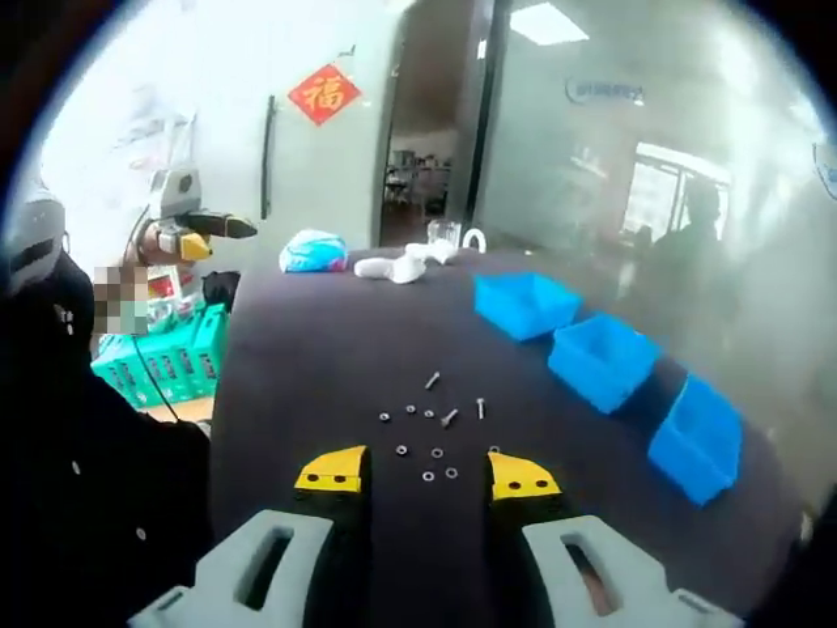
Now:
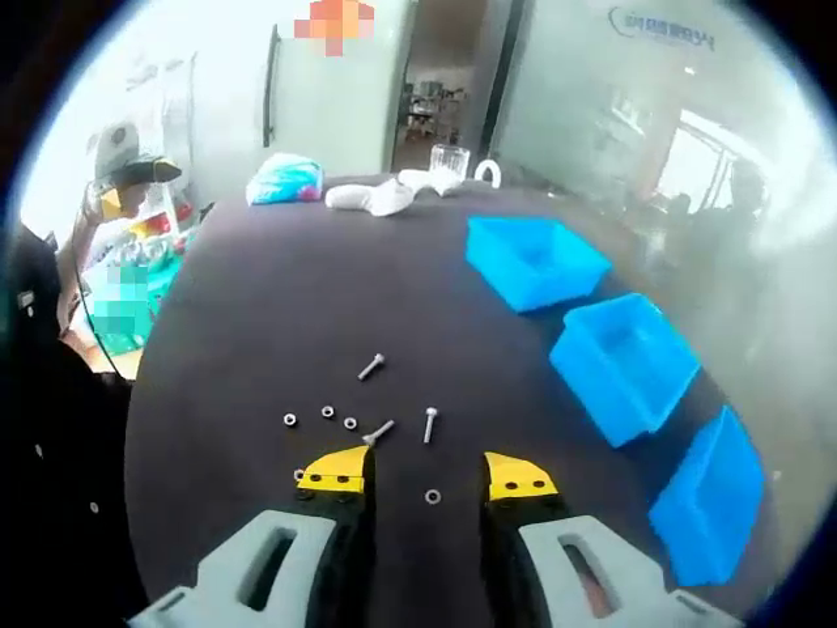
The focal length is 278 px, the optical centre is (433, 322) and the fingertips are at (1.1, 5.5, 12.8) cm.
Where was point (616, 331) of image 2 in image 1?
[595, 341]
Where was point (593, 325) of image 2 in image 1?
[575, 338]
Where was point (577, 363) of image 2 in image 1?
[569, 364]
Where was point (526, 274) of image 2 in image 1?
[521, 313]
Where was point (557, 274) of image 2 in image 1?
[544, 310]
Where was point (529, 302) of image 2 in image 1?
[528, 333]
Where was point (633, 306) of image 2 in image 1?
[602, 323]
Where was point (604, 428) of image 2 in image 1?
[598, 404]
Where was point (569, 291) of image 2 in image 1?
[555, 322]
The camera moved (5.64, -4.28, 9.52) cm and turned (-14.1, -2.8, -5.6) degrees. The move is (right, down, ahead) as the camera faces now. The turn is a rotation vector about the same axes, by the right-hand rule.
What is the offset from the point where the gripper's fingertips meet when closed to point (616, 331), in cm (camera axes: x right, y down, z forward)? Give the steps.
Match in image 1: (595, 341)
Lens distortion: too large to triangulate
Estimated depth ≈ 27.3 cm
Right of the camera ≈ 21.4 cm
Down from the camera ≈ 1.1 cm
From the fingertips = (right, down, depth) - fingertips = (21.4, 1.1, 27.3) - (1.1, 5.5, 12.8) = (20.3, -4.4, 14.5) cm
Between the fingers? no
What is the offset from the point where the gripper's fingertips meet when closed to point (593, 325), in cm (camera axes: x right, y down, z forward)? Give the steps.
Match in image 1: (575, 338)
Lens distortion: too large to triangulate
Estimated depth ≈ 23.2 cm
Right of the camera ≈ 15.1 cm
Down from the camera ≈ 0.3 cm
From the fingertips = (right, down, depth) - fingertips = (15.1, 0.3, 23.2) - (1.1, 5.5, 12.8) = (14.0, -5.2, 10.4) cm
Between the fingers? no
